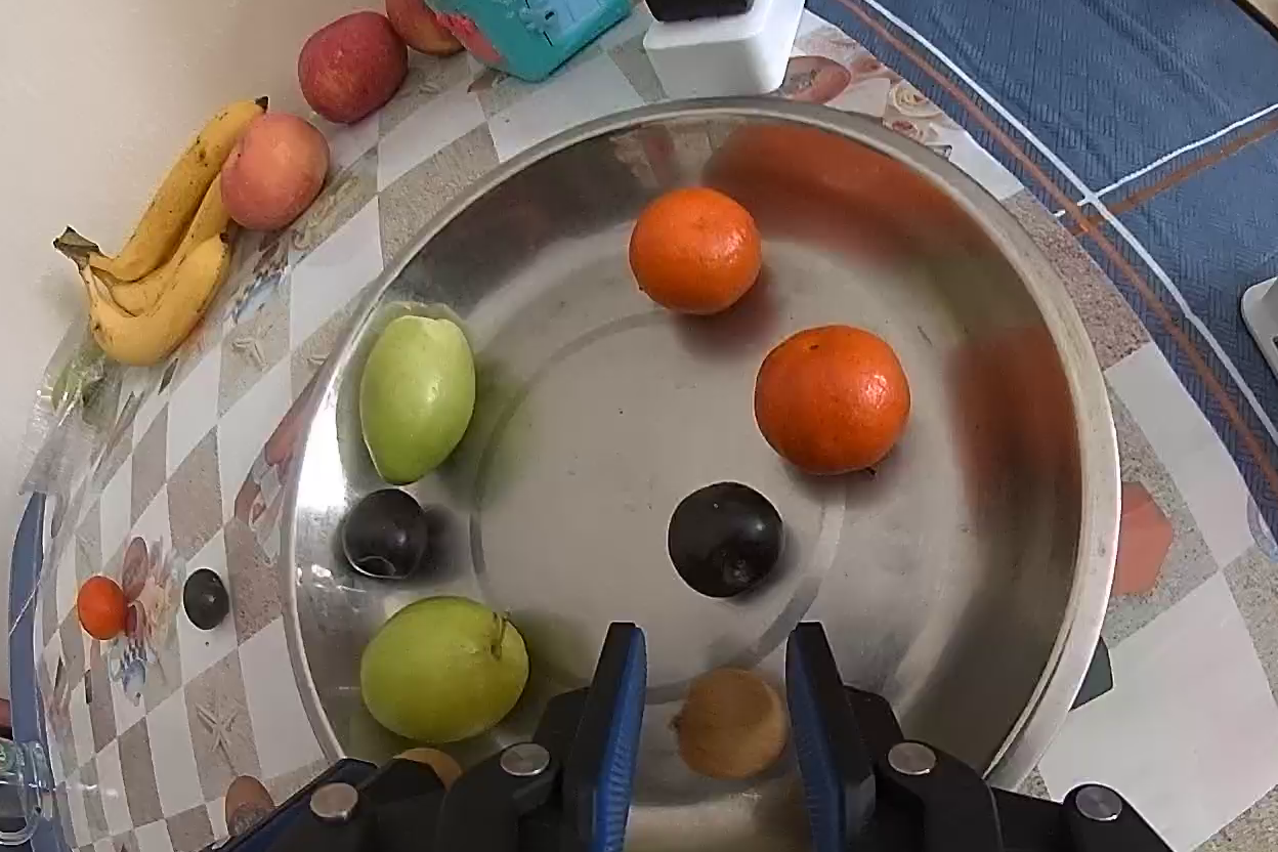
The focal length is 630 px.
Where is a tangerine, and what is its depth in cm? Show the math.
Pixel: (828, 398)
Edge pixels: (754, 410), (908, 389)
Apparent size = √((908 − 754)² + (410 − 389)²) = 155 px
Actual size ≈ 3.5 cm
Distance from the camera = focal length × actual size / apparent size = 630 × 3.5 / 155 = 14.2 cm
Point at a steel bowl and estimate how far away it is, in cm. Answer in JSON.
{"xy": [954, 573], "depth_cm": 13.8}
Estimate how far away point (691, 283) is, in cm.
15.8
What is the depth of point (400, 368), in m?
0.169
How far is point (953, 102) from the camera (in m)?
0.177
